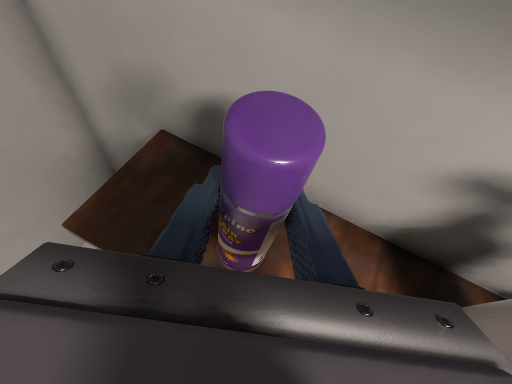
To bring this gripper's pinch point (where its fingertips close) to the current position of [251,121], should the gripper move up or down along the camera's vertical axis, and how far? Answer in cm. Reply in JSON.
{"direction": "up", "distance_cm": 2.4}

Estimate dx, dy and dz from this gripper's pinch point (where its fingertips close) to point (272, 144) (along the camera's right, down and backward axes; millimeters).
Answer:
(8, -14, 105)

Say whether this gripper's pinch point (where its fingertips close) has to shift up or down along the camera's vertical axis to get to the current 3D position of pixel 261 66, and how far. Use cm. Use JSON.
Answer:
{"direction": "up", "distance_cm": 8.9}

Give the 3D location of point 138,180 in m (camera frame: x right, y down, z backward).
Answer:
(-0.126, -0.012, -0.275)

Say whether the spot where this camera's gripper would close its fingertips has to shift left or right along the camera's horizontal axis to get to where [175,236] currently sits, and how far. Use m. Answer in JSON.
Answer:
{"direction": "left", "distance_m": 0.032}

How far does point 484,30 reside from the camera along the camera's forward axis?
12.5cm

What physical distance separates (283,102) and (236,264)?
148mm

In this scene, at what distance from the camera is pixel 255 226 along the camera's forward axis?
150 millimetres

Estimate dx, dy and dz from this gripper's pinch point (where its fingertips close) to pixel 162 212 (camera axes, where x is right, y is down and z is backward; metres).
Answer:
(-0.093, 0.026, -0.052)

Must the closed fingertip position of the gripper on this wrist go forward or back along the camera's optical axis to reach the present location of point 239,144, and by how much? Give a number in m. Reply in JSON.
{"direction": "back", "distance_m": 0.106}

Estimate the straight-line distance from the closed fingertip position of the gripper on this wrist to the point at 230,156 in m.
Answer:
0.099

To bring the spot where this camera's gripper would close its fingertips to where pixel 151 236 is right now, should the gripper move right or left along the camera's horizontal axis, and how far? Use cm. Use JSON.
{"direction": "left", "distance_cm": 9.9}

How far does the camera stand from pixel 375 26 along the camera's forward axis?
144mm

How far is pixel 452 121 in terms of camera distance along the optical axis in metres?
0.163

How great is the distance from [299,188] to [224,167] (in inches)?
1.48

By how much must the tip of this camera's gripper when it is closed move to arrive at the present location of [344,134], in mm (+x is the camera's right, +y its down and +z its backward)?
(72, -41, 2)

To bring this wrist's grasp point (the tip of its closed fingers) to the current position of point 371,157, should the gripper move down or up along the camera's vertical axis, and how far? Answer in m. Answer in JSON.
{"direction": "up", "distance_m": 0.023}

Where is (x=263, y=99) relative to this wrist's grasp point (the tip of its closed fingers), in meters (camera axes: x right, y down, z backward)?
(0.005, -0.037, 0.092)

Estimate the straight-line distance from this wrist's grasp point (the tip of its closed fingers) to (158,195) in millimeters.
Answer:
118
